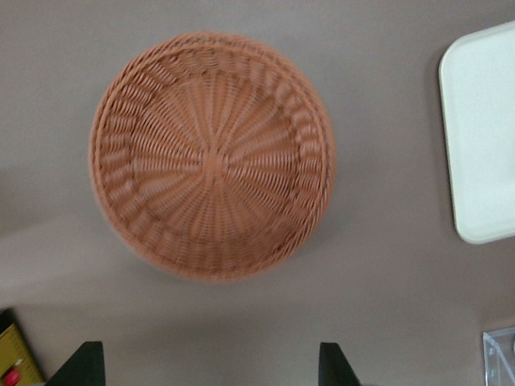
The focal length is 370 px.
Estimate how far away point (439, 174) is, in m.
0.485
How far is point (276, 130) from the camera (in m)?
0.459
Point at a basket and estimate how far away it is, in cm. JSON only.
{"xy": [211, 155], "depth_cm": 47.3}
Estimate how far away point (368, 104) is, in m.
0.460
